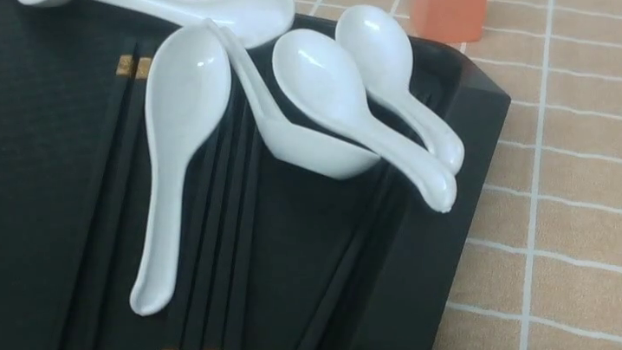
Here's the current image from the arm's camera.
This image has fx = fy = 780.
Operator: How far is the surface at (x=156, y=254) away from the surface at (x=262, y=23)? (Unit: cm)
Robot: Looks like 15.4 centimetres.
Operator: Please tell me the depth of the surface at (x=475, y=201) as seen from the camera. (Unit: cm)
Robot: Looks like 32.2 centimetres.
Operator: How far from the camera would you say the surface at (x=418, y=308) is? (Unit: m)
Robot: Around 0.276 metres.
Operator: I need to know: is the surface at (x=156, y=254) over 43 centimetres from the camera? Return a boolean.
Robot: False
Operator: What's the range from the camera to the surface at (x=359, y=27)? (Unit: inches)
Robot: It's about 16.9 inches away.
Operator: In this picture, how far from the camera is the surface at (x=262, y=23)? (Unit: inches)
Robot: 16.7 inches.
